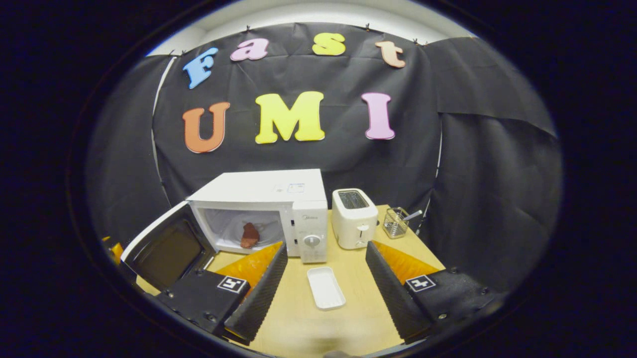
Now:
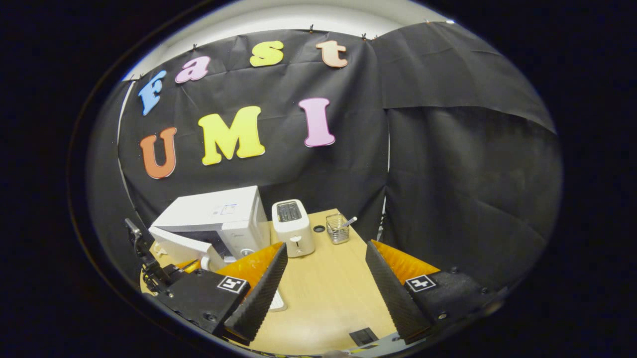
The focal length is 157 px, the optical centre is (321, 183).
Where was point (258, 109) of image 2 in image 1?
[320, 95]
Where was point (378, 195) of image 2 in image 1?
[426, 194]
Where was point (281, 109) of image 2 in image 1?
[343, 99]
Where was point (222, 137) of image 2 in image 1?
[281, 117]
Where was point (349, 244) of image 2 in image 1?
[405, 240]
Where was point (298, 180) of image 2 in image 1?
[353, 171]
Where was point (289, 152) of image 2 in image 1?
[349, 141]
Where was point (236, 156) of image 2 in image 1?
[294, 138]
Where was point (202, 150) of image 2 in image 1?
[257, 128]
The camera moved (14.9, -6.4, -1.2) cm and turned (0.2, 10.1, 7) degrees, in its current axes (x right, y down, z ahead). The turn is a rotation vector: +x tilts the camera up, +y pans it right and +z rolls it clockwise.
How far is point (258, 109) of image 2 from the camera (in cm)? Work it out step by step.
Same point in image 1: (320, 95)
Lens distortion: too large to triangulate
Depth by eye ≈ 71.1 cm
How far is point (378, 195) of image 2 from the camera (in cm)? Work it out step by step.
Same point in image 1: (426, 194)
Lens distortion: too large to triangulate
Depth by eye ≈ 106.5 cm
